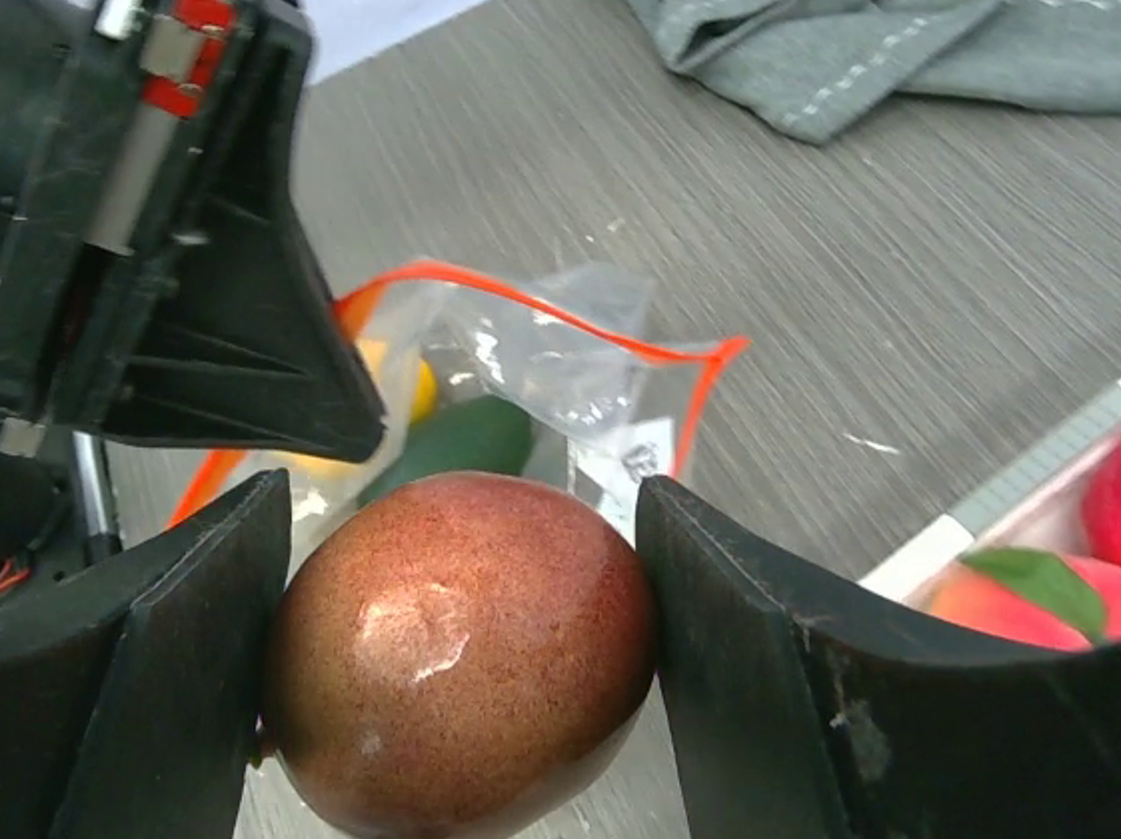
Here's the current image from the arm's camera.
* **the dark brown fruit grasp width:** 6.0 cm
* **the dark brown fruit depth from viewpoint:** 10.4 cm
